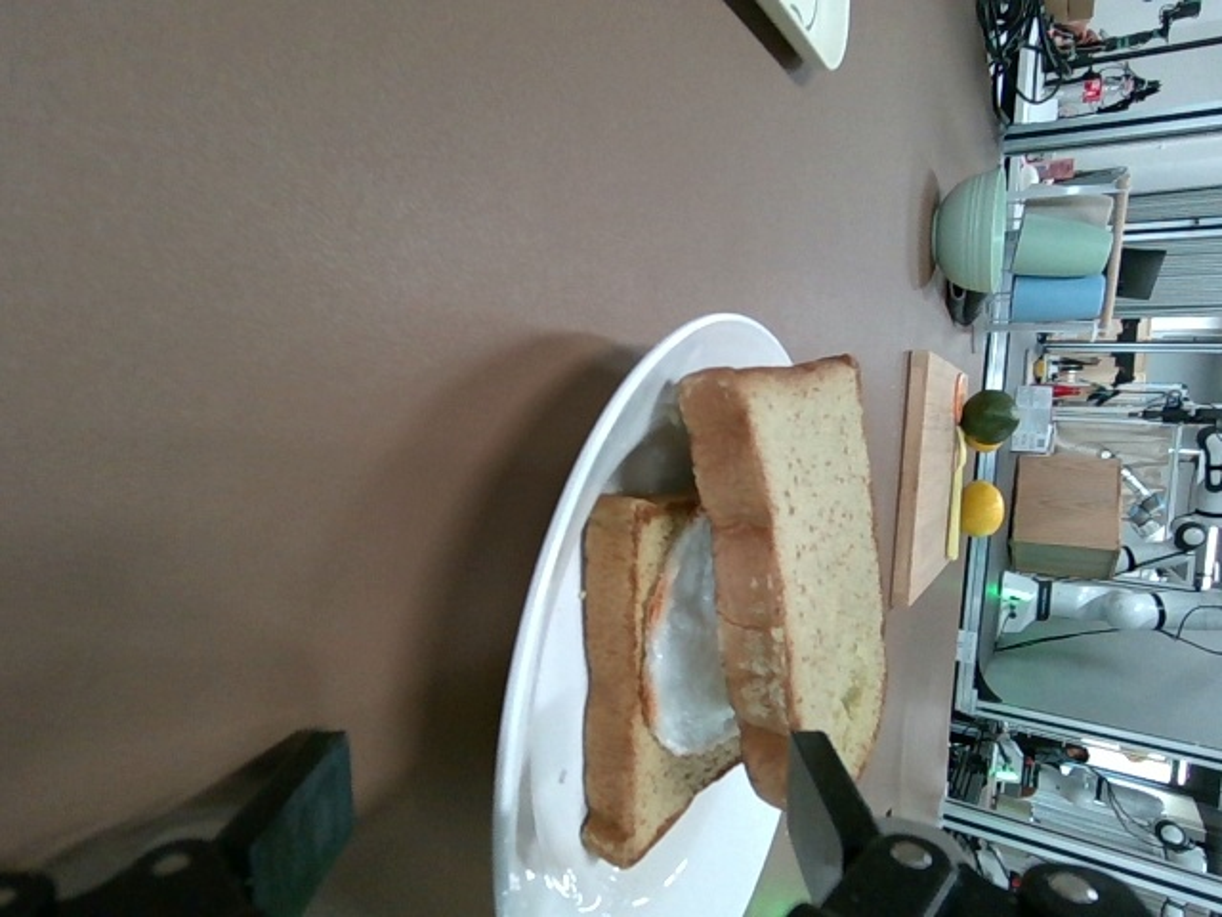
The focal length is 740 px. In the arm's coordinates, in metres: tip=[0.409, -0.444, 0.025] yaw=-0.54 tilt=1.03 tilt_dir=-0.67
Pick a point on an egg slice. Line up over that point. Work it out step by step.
Egg slice: pixel (690, 715)
Spot straight below the gripper: (460, 709)
Offset right in the picture ≈ 0.068 m
Offset up in the picture ≈ -0.028 m
Picture right, in the arm's axes = (cos(yaw), sin(yaw)) = (cos(-0.54), sin(-0.54)) = (0.858, -0.514)
Picture up, in the arm's axes = (-sin(yaw), cos(yaw)) = (0.514, 0.858)
Move = offset right × picture right + offset up × picture up = 0.068 × (0.858, -0.514) + (-0.028) × (0.514, 0.858) = (0.044, -0.059) m
New position = tip + move = (0.409, -0.444) + (0.044, -0.059) = (0.453, -0.503) m
Distance to move = √(0.044² + (-0.059)²) = 0.074 m
Lined up already (within 0.02 m)? 0.074 ≥ 0.02, so no
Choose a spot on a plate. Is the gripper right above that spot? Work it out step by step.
Plate: pixel (701, 870)
Spot straight below the gripper: (460, 709)
Offset right in the picture ≈ 0.097 m
Offset up in the picture ≈ -0.107 m
Picture right, in the arm's axes = (cos(yaw), sin(yaw)) = (cos(-0.54), sin(-0.54)) = (0.858, -0.514)
Picture up, in the arm's axes = (-sin(yaw), cos(yaw)) = (0.514, 0.858)
Move = offset right × picture right + offset up × picture up = 0.097 × (0.858, -0.514) + (-0.107) × (0.514, 0.858) = (0.028, -0.142) m
New position = tip + move = (0.409, -0.444) + (0.028, -0.142) = (0.437, -0.586) m
Distance to move = √(0.028² + (-0.142)²) = 0.145 m
Lined up (within 0.02 m)? 0.145 ≥ 0.02, so no
